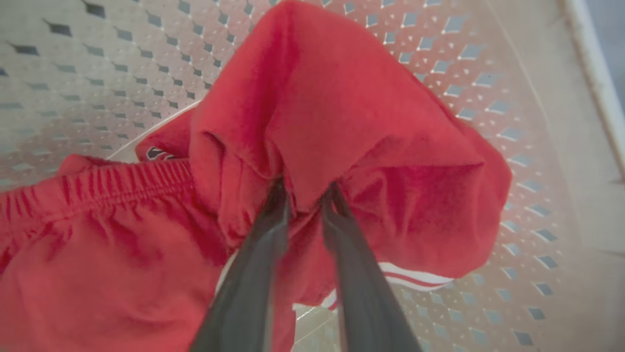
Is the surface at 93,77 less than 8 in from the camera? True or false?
true
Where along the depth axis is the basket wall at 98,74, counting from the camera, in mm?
101 mm
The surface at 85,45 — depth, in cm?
8.7 cm
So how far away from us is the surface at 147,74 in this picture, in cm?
11.7 cm
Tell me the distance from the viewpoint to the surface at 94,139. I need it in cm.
14.0 cm
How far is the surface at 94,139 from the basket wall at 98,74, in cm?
5.9 cm
